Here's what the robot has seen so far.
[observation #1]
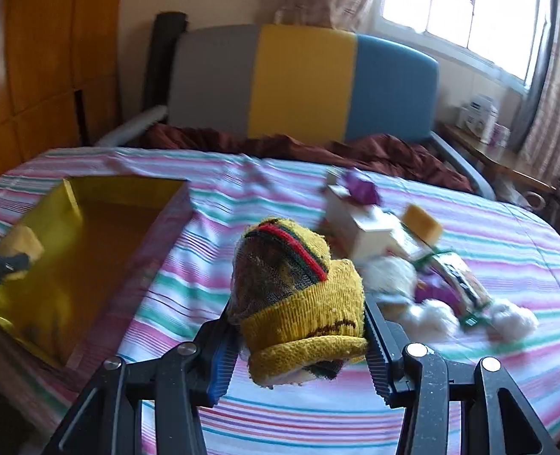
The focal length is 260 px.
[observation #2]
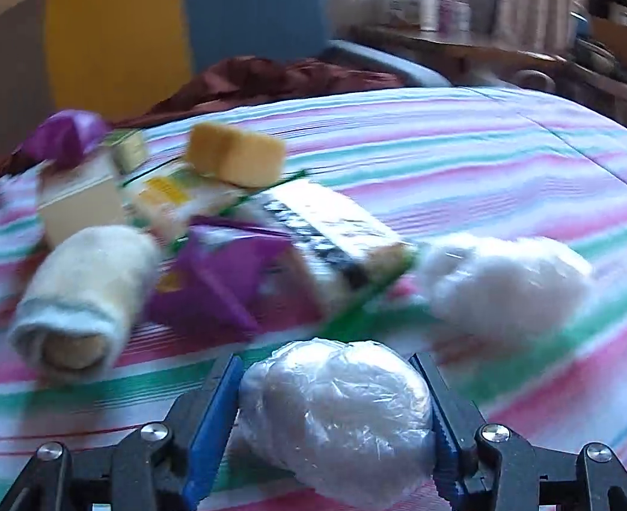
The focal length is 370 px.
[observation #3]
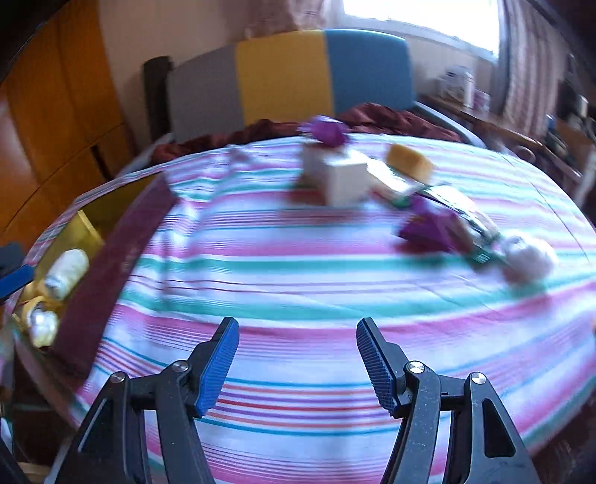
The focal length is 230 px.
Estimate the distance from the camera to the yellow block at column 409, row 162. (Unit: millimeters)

About 245 mm

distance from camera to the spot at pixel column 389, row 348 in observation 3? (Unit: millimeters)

About 84 mm

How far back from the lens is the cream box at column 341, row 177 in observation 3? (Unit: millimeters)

About 224 mm

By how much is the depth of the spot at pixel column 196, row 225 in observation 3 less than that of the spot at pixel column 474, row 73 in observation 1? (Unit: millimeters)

705 mm

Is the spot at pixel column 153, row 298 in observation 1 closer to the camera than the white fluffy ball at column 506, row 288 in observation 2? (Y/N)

N

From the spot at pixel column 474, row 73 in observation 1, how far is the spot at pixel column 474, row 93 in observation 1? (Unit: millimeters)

About 122 mm

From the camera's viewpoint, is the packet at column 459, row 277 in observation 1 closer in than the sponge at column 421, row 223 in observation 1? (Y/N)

Y

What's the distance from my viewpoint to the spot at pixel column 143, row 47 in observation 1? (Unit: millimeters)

About 1030 mm

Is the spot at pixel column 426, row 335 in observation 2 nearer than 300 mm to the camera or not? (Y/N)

Y

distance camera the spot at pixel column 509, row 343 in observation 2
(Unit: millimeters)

About 136 mm

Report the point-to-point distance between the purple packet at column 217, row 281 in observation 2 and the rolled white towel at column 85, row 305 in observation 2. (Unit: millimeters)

About 54 mm

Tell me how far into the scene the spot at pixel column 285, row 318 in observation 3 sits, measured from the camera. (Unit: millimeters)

About 156 mm

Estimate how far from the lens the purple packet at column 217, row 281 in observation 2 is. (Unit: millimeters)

About 143 mm

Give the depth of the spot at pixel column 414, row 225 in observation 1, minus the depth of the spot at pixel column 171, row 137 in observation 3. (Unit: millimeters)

-526 mm

